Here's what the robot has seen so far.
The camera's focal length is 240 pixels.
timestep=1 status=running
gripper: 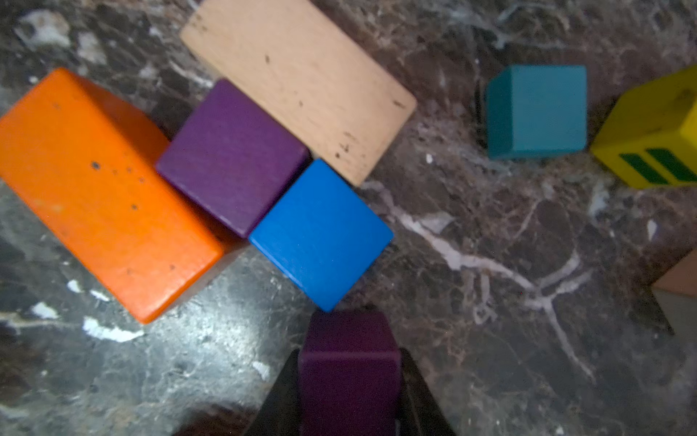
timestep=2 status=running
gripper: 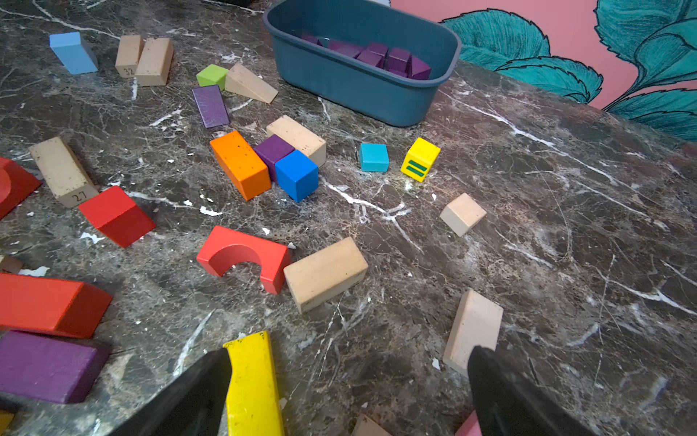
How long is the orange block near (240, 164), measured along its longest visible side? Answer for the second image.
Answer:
About 6.6 cm
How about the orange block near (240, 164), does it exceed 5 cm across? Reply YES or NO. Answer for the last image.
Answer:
NO
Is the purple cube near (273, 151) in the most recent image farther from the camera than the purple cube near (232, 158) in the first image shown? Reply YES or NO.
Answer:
YES
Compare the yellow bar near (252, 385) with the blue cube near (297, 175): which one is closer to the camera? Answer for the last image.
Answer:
The yellow bar
